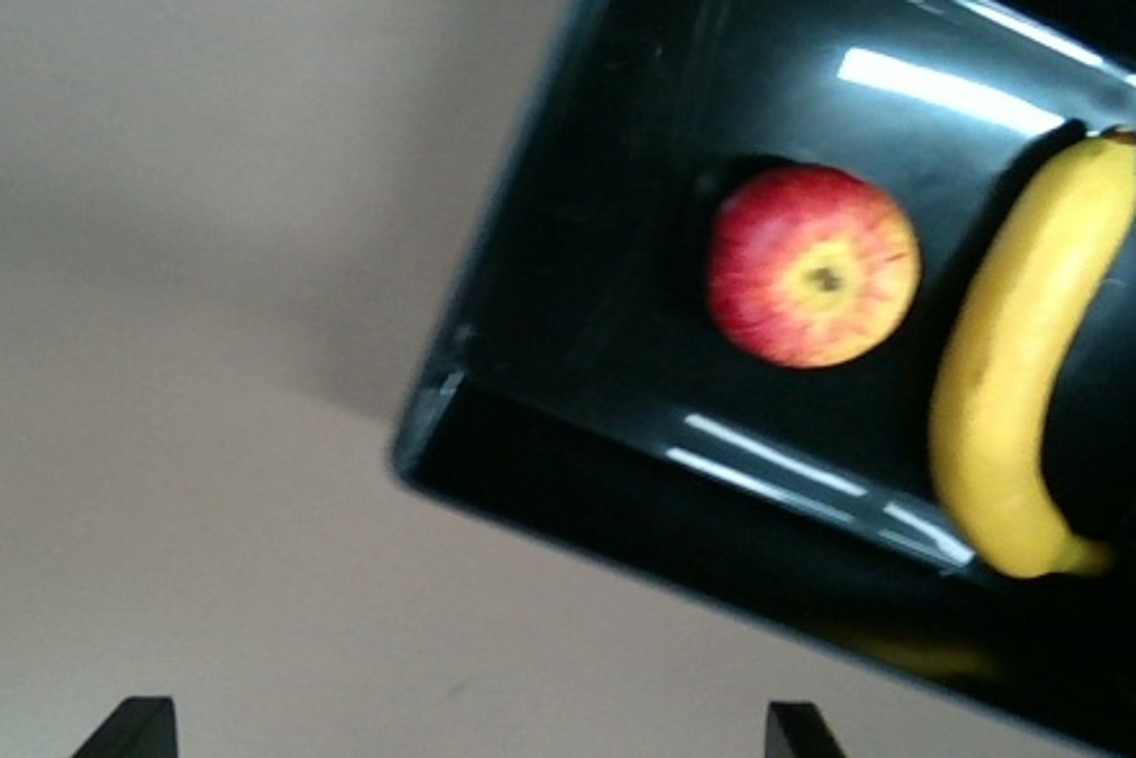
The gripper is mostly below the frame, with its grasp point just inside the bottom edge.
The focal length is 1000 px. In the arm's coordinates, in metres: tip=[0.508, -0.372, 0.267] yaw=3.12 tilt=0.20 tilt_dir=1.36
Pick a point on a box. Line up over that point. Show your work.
Box: at (732, 34)
Spot straight below the gripper: (532, 343)
Offset right in the picture ~ 0.080 m
Offset up in the picture ~ 0.123 m
Picture right, in the arm's axes = (cos(yaw), sin(yaw)) = (cos(3.12), sin(3.12)) = (-1.000, 0.022)
Picture up, in the arm's axes = (-sin(yaw), cos(yaw)) = (-0.022, -1.000)
Move = offset right * picture right + offset up * picture up = 0.080 * (-1.000, 0.022) + 0.123 * (-0.022, -1.000) = (-0.083, -0.121) m
Target = tip + move = (0.508, -0.372) + (-0.083, -0.121) = (0.425, -0.493) m
Distance to move = sqrt((-0.083)**2 + (-0.121)**2) = 0.147 m
Lined up already (within 0.02 m)? 0.147 >= 0.02, so no
